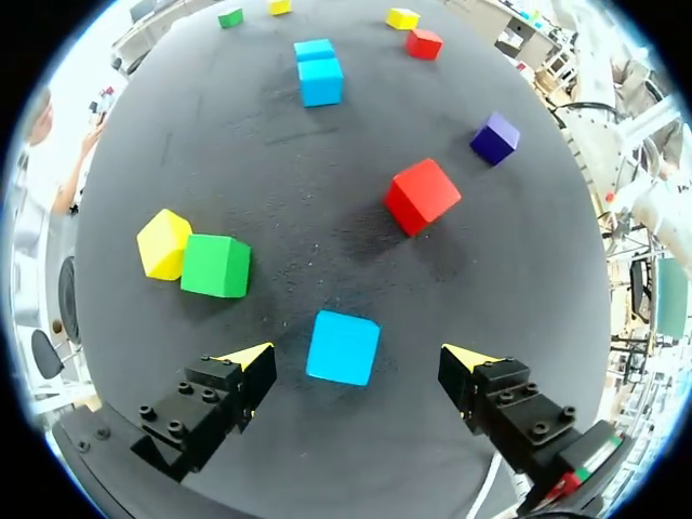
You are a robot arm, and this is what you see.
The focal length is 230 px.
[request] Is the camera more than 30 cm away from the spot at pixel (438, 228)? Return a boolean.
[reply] False
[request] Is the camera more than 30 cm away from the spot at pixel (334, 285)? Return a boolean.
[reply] False
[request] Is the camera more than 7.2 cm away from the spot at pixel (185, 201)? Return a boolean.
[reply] True
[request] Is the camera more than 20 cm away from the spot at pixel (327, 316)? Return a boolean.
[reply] False
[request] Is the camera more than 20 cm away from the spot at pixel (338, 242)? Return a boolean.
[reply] False
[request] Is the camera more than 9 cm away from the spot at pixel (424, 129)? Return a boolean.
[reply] True
